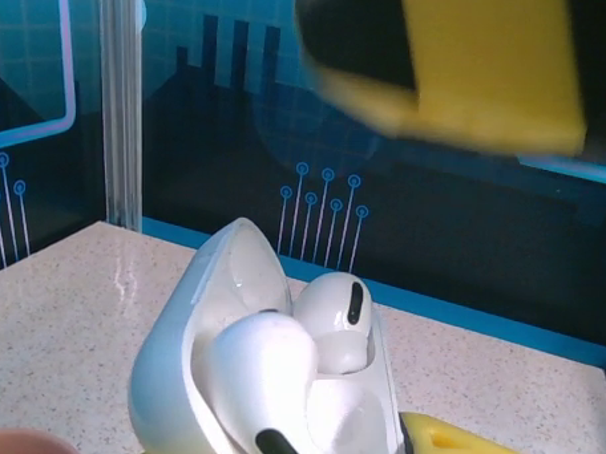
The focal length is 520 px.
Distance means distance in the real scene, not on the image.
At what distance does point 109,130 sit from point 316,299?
28.70 inches

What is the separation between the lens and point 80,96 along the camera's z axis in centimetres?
69.3

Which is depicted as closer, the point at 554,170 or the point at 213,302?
the point at 213,302

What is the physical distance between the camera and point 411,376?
53.4 centimetres

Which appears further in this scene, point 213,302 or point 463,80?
point 463,80

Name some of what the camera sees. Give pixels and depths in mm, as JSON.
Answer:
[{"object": "white case", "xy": [184, 377], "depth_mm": 57}]

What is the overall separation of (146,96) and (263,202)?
22.2cm

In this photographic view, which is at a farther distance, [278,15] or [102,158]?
[102,158]

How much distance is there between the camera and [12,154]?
61.6 cm

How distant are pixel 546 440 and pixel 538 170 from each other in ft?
1.005

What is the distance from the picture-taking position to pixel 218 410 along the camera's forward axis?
0.193ft

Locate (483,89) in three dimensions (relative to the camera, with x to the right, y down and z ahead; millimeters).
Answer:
(33, -25, 95)

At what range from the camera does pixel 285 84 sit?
2.223 ft

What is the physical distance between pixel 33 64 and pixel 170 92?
17.5 cm

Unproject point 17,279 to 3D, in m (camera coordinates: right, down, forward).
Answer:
(-0.332, 0.062, 0.609)

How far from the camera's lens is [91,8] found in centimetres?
67.5

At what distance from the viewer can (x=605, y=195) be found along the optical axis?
1.937 feet

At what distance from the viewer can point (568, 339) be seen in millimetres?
658
